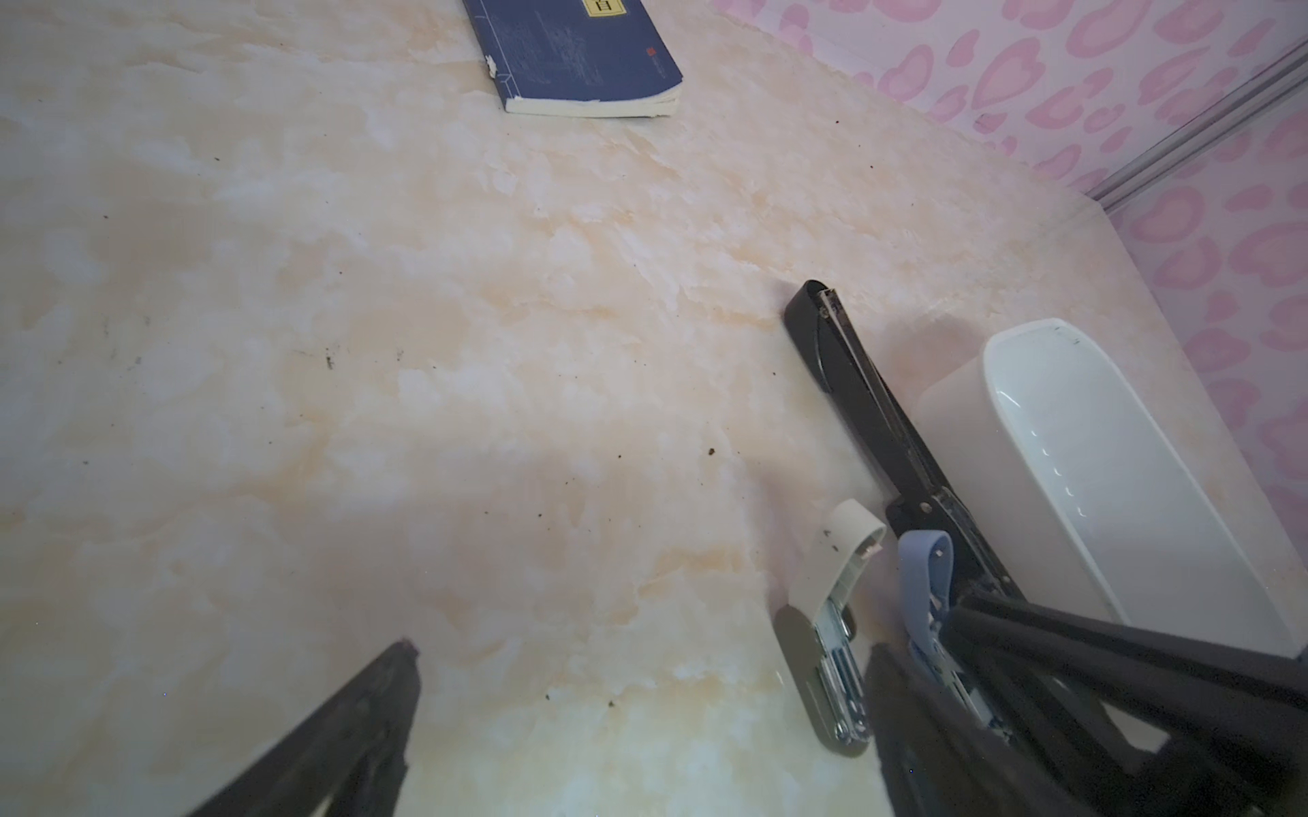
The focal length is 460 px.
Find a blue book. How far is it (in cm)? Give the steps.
Position in the image: (579, 58)
Edge pixels: (486, 58), (672, 58)
Apparent size = 672 − 486 = 186 px
Real size ≈ 13.0 cm
Distance = focal length × real size / apparent size = 460 × 13.0 / 186 = 32.2 cm
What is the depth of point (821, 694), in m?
0.205
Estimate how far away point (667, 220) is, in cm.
30.4
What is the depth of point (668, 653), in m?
0.198
